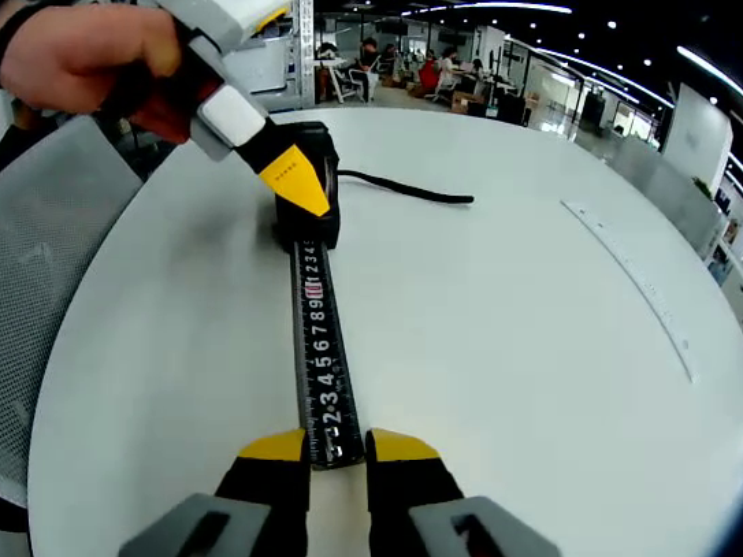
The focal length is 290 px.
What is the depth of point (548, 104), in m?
3.347
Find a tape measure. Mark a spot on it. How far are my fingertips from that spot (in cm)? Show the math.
Where the fingertips would meet: pixel (351, 426), depth ≈ 12.5 cm
Tape measure: pixel (327, 408), depth ≈ 11.7 cm
Forward = object depth − fingertip depth = 11.7 − 12.5 = -0.8 cm
Right of the fingertips ≈ -1.1 cm
Down from the fingertips ≈ -1.3 cm
Total distance = √(forward² + right² + down²) = √((-0.8)² + (-1.1)² + (-1.3)²) = 1.9 cm
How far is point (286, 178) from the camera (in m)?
0.165
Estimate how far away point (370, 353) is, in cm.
16.0
